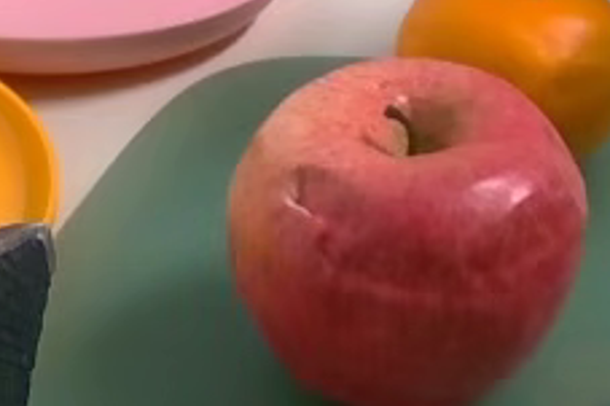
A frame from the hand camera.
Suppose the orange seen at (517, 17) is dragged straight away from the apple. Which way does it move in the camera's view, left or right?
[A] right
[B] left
[A]
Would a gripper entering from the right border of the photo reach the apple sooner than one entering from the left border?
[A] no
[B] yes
[B]
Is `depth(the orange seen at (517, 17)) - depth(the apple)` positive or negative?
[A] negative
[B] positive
[B]
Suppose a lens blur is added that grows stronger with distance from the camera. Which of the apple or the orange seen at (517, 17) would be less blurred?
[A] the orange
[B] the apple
[B]
